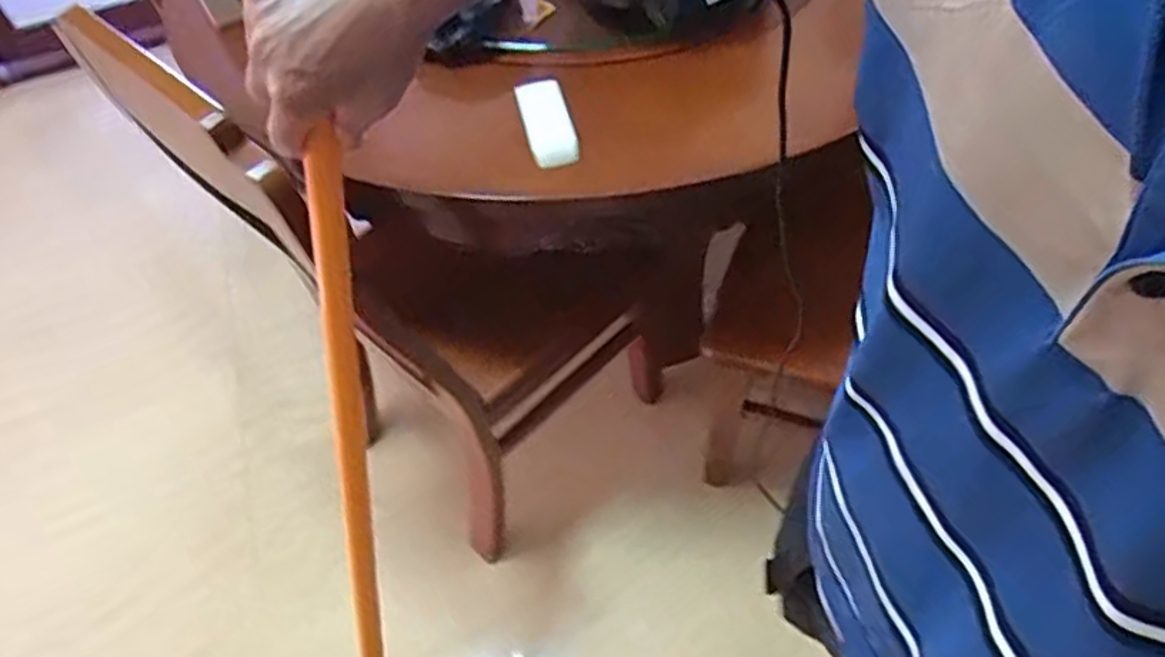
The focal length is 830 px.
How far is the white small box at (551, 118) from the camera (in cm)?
94.7
